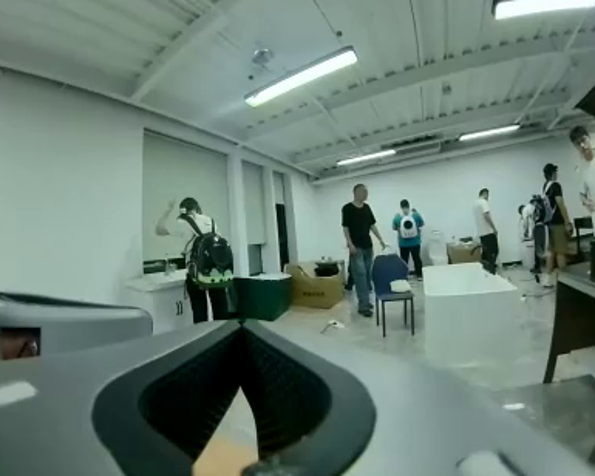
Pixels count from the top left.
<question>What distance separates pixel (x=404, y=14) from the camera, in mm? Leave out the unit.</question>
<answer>1416</answer>
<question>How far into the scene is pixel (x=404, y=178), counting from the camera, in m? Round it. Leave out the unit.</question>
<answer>4.70</answer>
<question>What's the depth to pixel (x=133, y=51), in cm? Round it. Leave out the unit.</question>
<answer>130</answer>
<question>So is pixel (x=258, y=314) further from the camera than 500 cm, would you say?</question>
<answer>nope</answer>
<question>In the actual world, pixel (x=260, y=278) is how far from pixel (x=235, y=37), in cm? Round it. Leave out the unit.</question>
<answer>260</answer>
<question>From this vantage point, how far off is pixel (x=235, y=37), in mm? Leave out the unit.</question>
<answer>1478</answer>
